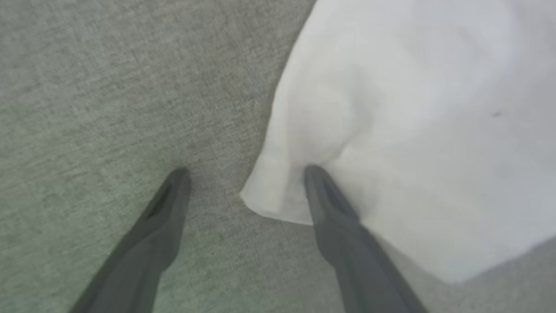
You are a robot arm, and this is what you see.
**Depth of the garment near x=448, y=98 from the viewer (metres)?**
0.103 m

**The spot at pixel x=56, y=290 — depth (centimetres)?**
9.4 cm

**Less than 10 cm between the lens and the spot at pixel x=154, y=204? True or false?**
True

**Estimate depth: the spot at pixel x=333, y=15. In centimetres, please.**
9.1 cm

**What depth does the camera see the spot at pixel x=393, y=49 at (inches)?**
3.8 in

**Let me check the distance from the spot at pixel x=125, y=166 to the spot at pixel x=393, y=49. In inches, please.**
3.7 in

